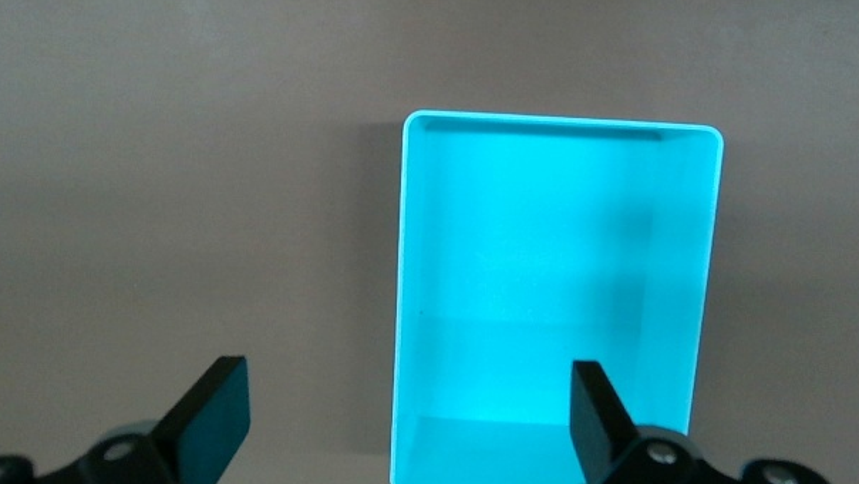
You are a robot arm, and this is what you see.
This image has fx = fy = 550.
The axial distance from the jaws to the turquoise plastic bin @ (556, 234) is 35 cm.
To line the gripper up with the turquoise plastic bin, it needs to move 11 cm to the right.
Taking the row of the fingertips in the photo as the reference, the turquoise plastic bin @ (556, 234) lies above it.
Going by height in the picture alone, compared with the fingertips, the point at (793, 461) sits lower.
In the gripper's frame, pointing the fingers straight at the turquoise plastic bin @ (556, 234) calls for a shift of 11 cm to the right and 4 cm down.
